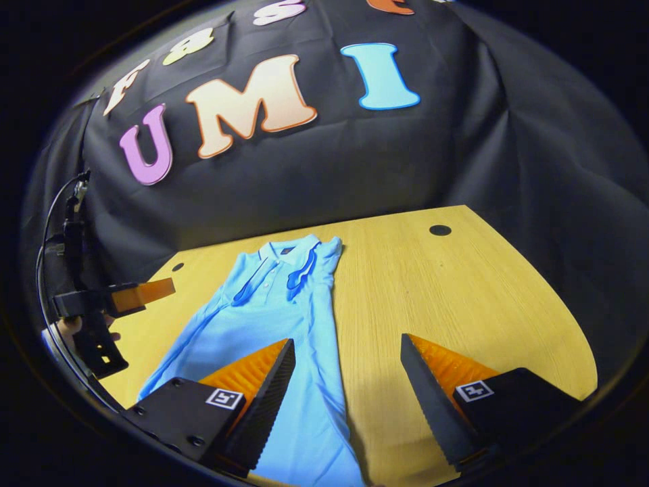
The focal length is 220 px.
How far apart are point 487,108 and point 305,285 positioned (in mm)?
794

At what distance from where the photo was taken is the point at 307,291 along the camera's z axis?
38.8cm

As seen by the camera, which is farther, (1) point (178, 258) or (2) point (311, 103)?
(1) point (178, 258)

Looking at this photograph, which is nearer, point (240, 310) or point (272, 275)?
point (240, 310)

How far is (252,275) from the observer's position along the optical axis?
47.0 centimetres

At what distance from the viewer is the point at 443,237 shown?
17.62 inches

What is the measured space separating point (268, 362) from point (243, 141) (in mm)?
619

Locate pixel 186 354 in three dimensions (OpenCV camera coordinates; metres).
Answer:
(-0.270, 0.232, 0.293)

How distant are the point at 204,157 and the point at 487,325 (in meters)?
0.794

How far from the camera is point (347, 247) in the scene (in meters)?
0.517

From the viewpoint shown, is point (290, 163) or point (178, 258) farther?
point (178, 258)

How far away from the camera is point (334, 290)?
38.8 centimetres

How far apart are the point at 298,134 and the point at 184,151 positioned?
14.24 inches

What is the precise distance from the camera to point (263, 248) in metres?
0.601

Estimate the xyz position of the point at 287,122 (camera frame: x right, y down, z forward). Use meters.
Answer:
(-0.107, -0.370, 0.492)

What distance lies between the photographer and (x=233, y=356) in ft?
0.937

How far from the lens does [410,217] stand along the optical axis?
1.909ft

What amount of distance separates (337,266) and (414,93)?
56.7 centimetres

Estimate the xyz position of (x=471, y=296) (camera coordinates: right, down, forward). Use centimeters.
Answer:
(23.2, 9.6, 27.6)

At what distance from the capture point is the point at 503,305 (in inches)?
9.14

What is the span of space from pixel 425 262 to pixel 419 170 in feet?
1.092

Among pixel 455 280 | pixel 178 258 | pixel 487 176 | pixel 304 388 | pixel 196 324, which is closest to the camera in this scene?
pixel 304 388

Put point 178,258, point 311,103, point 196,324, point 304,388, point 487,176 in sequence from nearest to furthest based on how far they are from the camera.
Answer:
point 304,388 < point 196,324 < point 311,103 < point 487,176 < point 178,258
